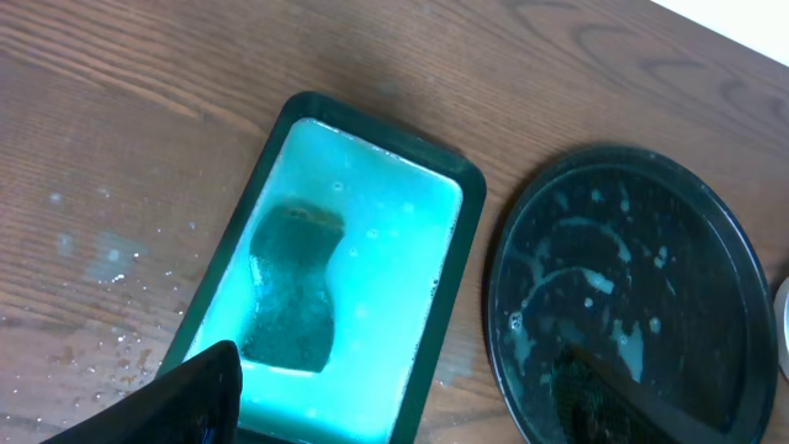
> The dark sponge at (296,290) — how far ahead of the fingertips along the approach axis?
18.0 cm
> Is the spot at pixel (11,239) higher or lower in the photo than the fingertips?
Higher
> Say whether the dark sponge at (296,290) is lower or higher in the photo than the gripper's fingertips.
Higher
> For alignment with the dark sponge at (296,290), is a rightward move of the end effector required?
No
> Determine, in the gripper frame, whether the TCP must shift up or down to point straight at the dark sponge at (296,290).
Down
